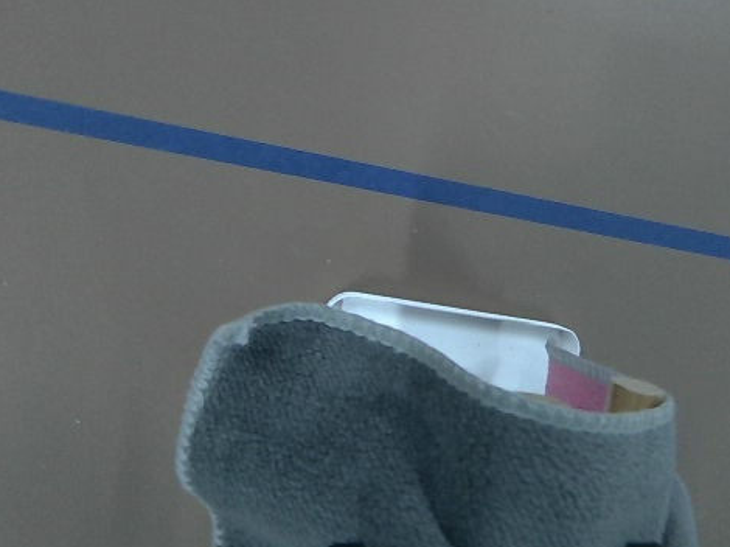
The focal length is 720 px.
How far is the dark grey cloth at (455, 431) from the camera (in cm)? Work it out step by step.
Actual size ≈ 12.2 cm
Edge pixels: (182, 431), (673, 431)
Apparent size = 673 - 182 = 491 px
Distance = focal length * actual size / apparent size = 720 * 12.2 / 491 = 17.9 cm
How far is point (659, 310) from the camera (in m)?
0.31
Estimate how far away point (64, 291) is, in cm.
25.1
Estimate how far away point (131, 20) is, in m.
0.25
